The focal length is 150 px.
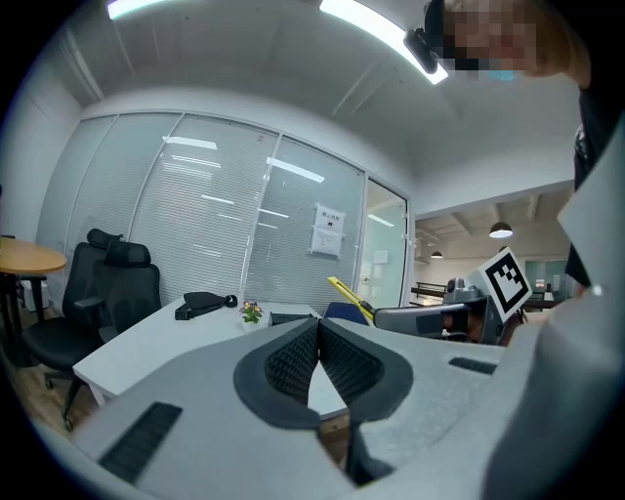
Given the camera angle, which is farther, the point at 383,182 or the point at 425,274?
the point at 425,274

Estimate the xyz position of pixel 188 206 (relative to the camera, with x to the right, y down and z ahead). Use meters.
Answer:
(-1.000, -0.333, 0.943)

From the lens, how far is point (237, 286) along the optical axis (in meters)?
1.074

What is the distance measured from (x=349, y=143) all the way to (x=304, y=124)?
1.974ft

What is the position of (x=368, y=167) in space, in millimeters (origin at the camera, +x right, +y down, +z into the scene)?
(695, -1038, 1690)

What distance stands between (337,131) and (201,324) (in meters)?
2.241

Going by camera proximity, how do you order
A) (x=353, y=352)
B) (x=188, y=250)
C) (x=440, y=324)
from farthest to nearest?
(x=188, y=250) → (x=440, y=324) → (x=353, y=352)

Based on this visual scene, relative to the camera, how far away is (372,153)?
5.734 ft

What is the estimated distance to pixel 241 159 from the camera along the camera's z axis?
112.4 cm

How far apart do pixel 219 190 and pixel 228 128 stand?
69.2 centimetres

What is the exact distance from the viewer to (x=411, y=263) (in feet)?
6.180

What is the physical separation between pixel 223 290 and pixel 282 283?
1.602 ft

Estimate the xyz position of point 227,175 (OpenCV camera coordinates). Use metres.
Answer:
(-0.744, -0.623, 1.073)

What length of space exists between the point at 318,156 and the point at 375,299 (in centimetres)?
176.9

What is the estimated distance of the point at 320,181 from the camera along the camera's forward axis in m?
1.420

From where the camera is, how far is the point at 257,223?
116.9 centimetres

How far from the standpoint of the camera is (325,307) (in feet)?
4.481

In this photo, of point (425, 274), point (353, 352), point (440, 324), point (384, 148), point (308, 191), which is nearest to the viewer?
point (353, 352)

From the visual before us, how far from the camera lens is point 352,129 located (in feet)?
5.398

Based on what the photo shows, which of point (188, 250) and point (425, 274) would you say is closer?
point (188, 250)

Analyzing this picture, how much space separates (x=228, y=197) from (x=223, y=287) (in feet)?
2.383

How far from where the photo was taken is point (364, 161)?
1.674m

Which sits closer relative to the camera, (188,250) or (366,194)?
(188,250)
